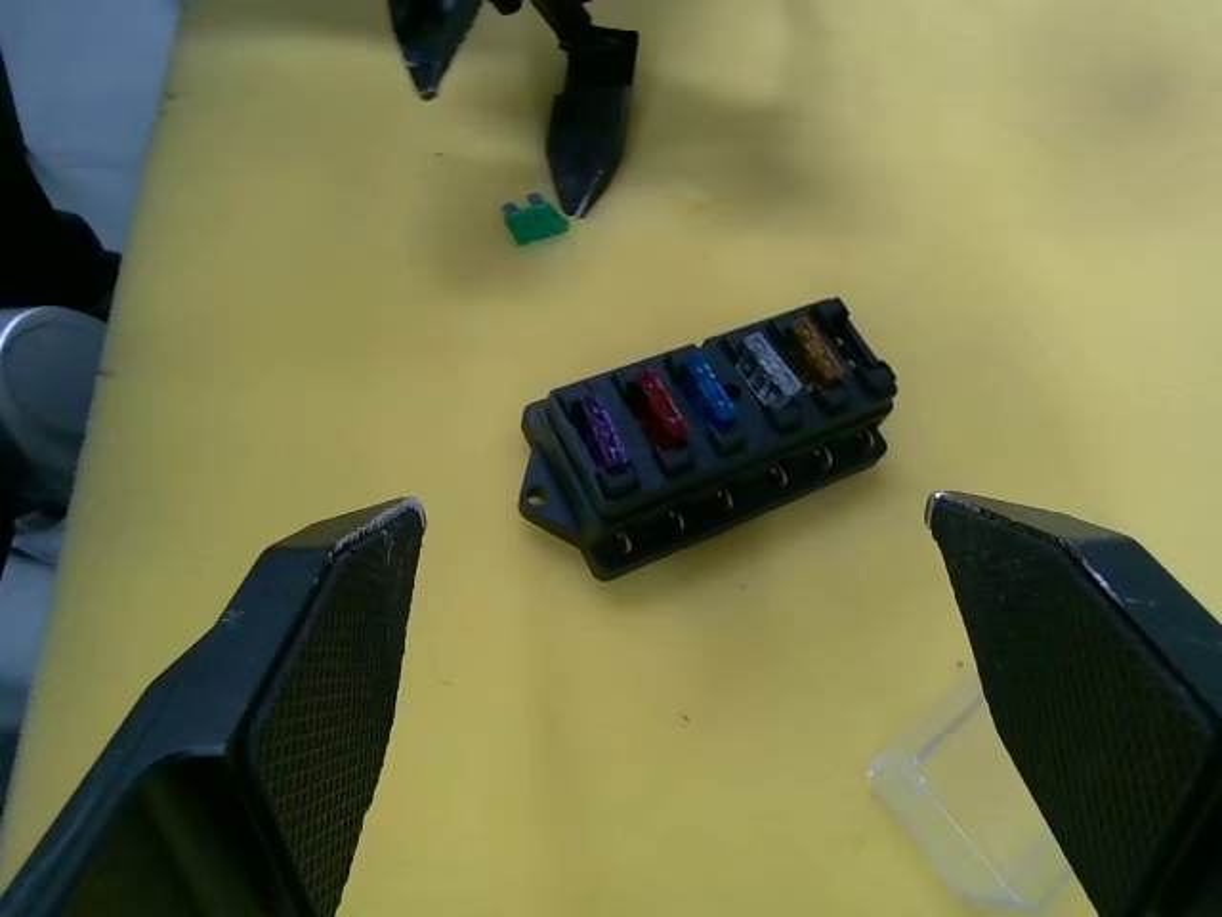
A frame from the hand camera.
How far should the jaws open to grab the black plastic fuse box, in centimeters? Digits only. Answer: 4.6
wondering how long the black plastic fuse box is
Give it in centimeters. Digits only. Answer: 10.1
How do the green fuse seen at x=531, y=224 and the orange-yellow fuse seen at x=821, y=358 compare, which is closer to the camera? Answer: orange-yellow fuse
